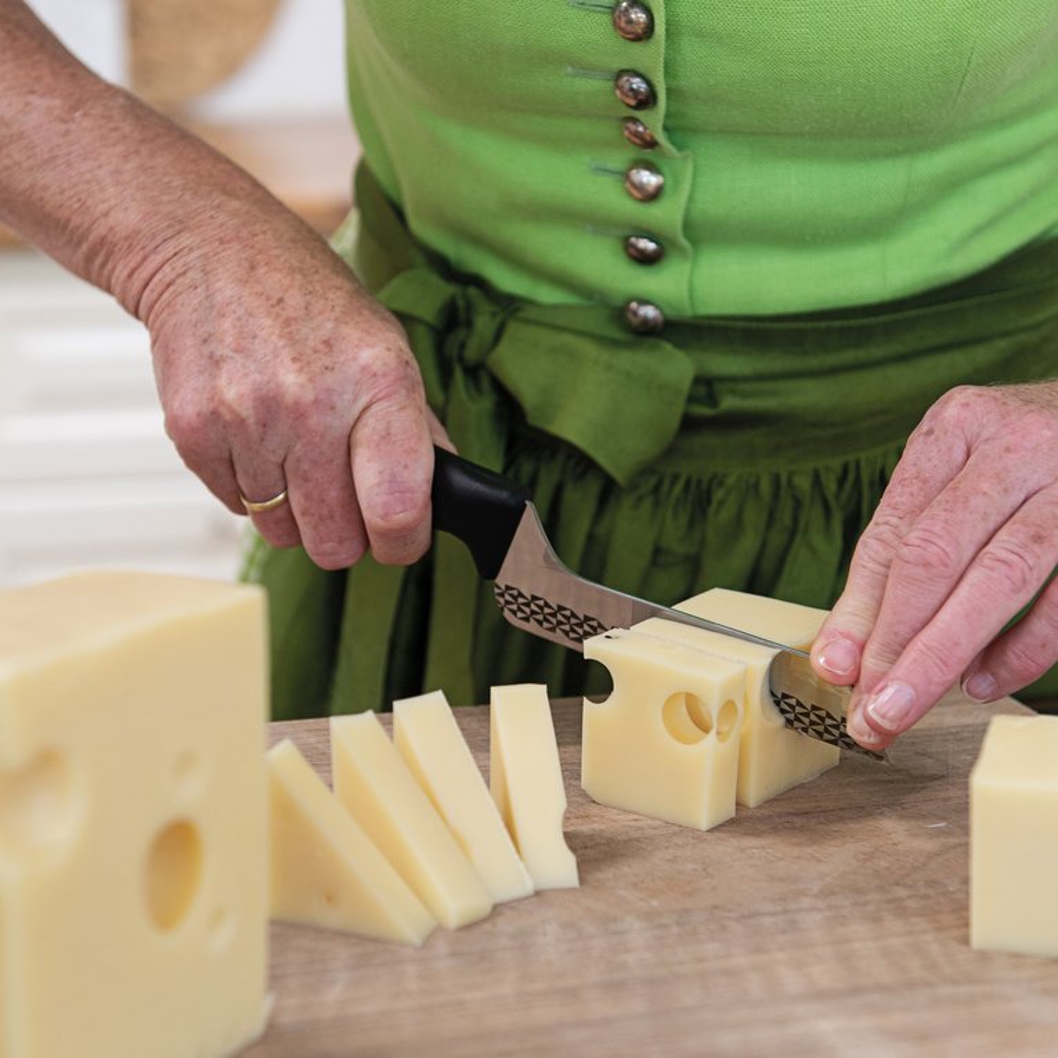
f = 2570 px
In the real world, the longest dimension of the cut cheese piece at <403, 820> is about 0.07 metres.
The width of the cut cheese piece at <403, 820> is 0.02 metres.
